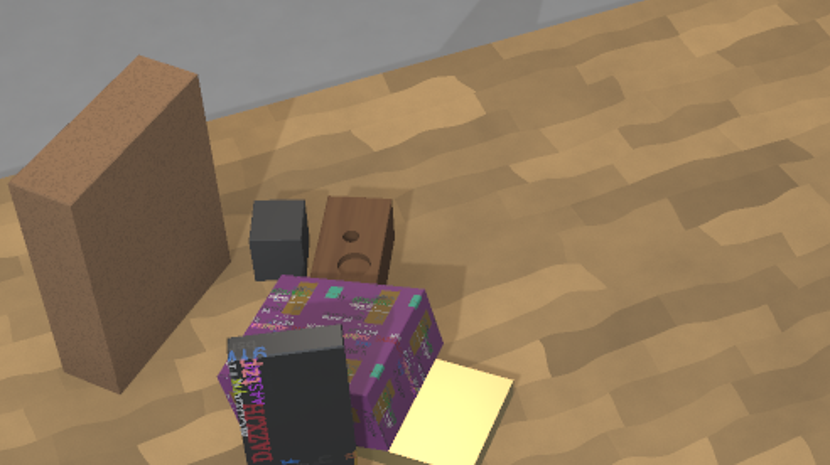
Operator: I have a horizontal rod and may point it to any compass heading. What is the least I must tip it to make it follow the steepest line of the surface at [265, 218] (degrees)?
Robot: 0
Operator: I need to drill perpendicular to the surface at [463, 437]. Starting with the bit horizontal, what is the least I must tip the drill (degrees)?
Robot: 90
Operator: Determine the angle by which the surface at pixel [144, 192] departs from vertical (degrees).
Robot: 0
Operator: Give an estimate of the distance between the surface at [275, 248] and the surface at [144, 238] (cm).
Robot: 9.4
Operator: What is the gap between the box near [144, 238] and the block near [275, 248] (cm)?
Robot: 1.6
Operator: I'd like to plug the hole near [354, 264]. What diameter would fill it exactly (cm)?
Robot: 1.9
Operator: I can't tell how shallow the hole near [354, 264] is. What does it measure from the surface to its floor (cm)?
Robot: 0.5
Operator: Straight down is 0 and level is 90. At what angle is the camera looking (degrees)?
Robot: 45
